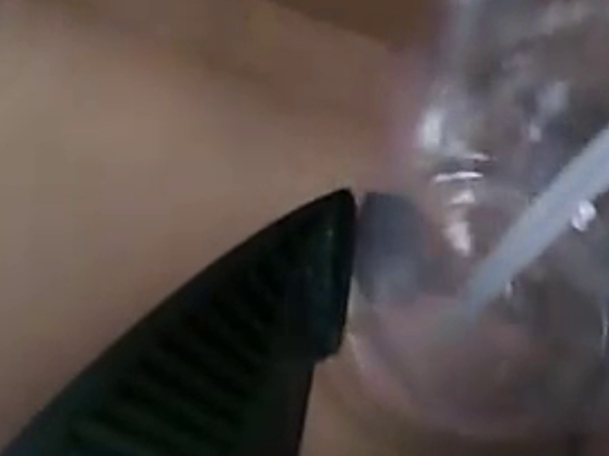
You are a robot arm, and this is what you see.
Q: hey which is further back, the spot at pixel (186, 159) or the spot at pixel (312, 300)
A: The spot at pixel (186, 159).
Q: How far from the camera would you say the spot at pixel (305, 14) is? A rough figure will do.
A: Approximately 7in.
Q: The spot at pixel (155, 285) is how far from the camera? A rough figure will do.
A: Approximately 6in.
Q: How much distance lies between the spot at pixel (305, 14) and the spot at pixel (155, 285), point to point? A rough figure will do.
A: Approximately 2in.
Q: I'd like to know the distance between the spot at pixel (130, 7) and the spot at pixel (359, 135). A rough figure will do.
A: Approximately 2in.
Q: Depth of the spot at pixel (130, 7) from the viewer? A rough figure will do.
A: Approximately 7in.
